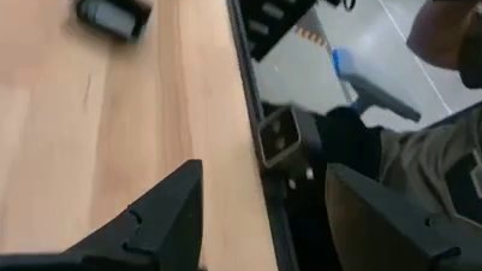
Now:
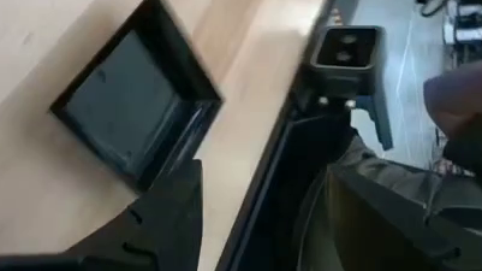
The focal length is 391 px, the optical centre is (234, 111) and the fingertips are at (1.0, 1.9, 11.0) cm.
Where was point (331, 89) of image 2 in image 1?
[292, 170]
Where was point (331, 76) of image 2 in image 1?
[284, 162]
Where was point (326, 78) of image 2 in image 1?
[282, 166]
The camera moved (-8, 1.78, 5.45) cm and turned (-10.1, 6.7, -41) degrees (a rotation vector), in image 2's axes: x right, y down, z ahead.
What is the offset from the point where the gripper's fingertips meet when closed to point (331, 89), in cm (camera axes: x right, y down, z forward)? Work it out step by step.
Match in image 1: (292, 170)
Lens distortion: small
Corrected for the turn = (292, 170) rotated by (10.1, -6.7, 41) degrees = (221, 114)
Parallax in x = 221 - 331 = -110 px
Pixels from centre = 221 - 234 = -13 px
Depth = (focal length × move right - pixels from centre × move ahead) / parallax = (391 × (-8) - (-13) × 5.45) / (-110) = (-3128 - (-70.85)) / (-110) = -3057.15 / (-110) = 27.8 cm
Right of the camera = (x - centre x) × depth / focal length = (331 - 234) × 27.8 / 391 = 6.9 cm
Down from the camera = (y - centre y) × depth / focal length = (89 - 111) × 27.8 / 391 = -1.6 cm
Offset = (right, down, depth) - fingertips = (6.9, -1.6, 27.8) - (1.0, 1.9, 11.0) = (5.9, -3.5, 16.8) cm
If I closed now, would that point be between the fingertips? no
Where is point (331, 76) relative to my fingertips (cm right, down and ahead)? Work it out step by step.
Match in image 1: (284, 162)
Lens distortion: small
Corrected for the turn = (284, 162) rotated by (10.1, -6.7, 41) degrees = (220, 103)
Parallax in x = 220 - 331 = -111 px
Pixels from centre = 220 - 234 = -14 px
Depth = (focal length × move right - pixels from centre × move ahead) / parallax = (391 × (-8) - (-14) × 5.45) / (-111) = (-3128 - (-76.3)) / (-111) = -3051.7 / (-111) = 27.5 cm
Right of the camera = (x - centre x) × depth / focal length = (331 - 234) × 27.5 / 391 = 6.8 cm
Down from the camera = (y - centre y) × depth / focal length = (76 - 111) × 27.5 / 391 = -2.5 cm
Offset = (right, down, depth) - fingertips = (6.8, -2.5, 27.5) - (1.0, 1.9, 11.0) = (5.8, -4.4, 16.5) cm
If I closed now, would that point be between the fingertips? no
